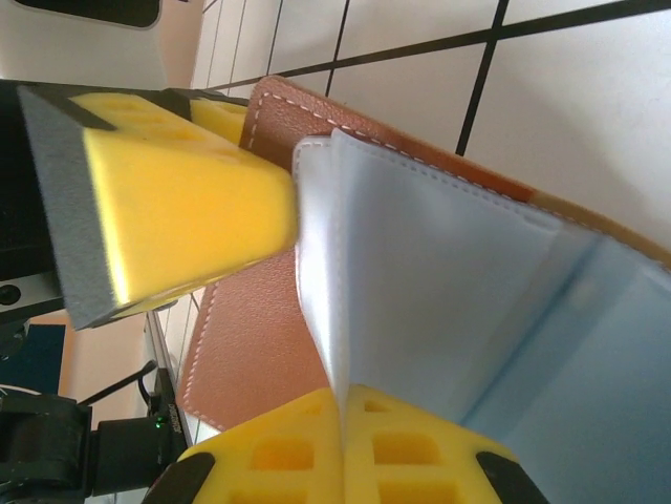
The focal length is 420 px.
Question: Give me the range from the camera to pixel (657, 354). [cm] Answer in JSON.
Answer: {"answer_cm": 7.3}

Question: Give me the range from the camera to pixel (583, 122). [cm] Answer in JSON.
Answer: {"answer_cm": 9.4}

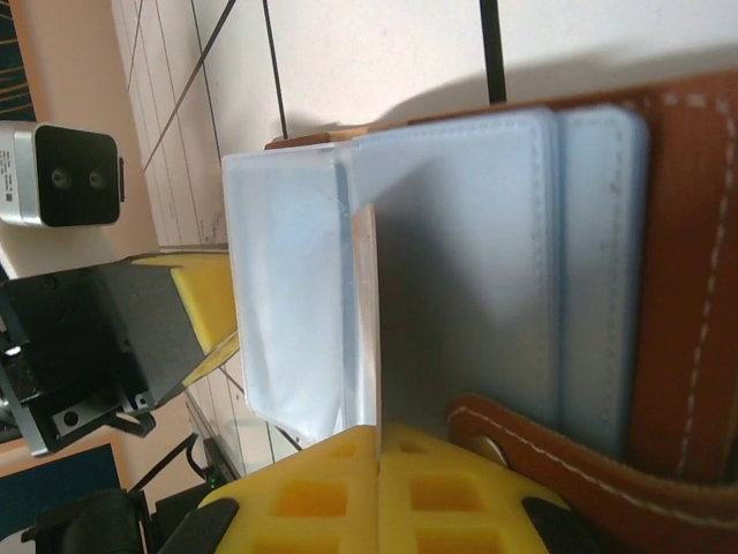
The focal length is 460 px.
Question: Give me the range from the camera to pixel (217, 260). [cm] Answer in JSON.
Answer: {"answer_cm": 18.9}

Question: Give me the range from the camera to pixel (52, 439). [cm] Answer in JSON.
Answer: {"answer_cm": 17.5}

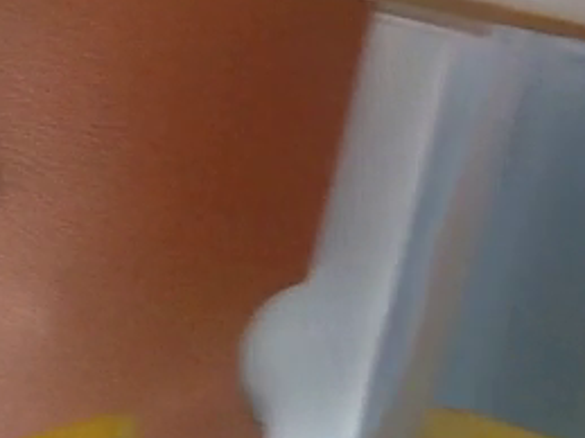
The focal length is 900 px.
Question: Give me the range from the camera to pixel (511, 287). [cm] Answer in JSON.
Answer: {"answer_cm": 11.1}

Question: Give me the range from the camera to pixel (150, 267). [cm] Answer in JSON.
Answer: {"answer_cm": 11.0}

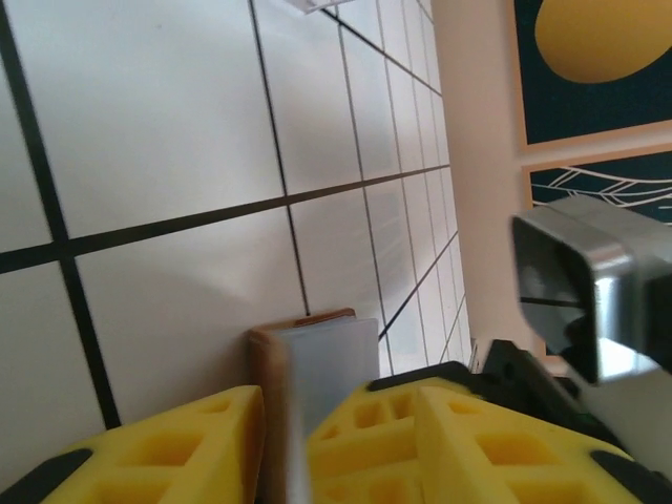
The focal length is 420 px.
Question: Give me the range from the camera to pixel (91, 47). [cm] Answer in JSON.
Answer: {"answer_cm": 10.1}

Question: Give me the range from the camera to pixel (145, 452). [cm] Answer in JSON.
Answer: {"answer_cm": 7.0}

